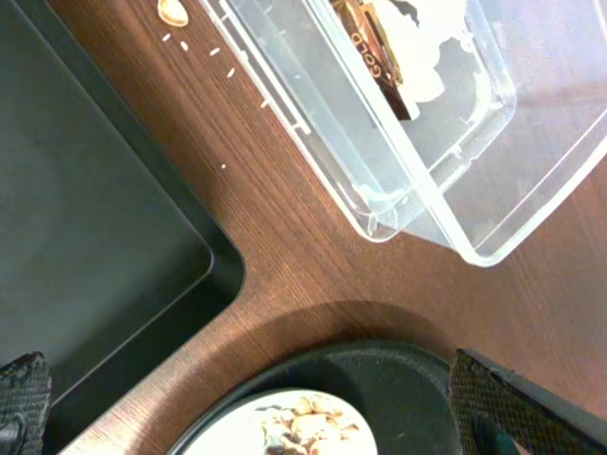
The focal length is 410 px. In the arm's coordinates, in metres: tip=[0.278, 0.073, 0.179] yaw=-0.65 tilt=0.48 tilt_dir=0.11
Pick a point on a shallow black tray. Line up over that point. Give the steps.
Shallow black tray: at (39, 244)
Where the gripper would land: (151, 242)
Offset right in the picture: about -0.067 m
Offset up in the picture: about 0.002 m
Picture right, in the arm's axes = (cos(yaw), sin(yaw)) = (cos(-0.65), sin(-0.65)) = (0.796, -0.605)
Picture up, in the arm's axes = (-sin(yaw), cos(yaw)) = (0.605, 0.796)
Move = offset right * picture right + offset up * picture up = -0.067 * (0.796, -0.605) + 0.002 * (0.605, 0.796) = (-0.052, 0.042) m
Target = tip + move = (0.278, 0.073) + (-0.052, 0.042) = (0.226, 0.115) m
Length of the move = sqrt((-0.052)^2 + 0.042^2) = 0.067 m
Already lined up (within 0.02 m)? 0.067 >= 0.02, so no
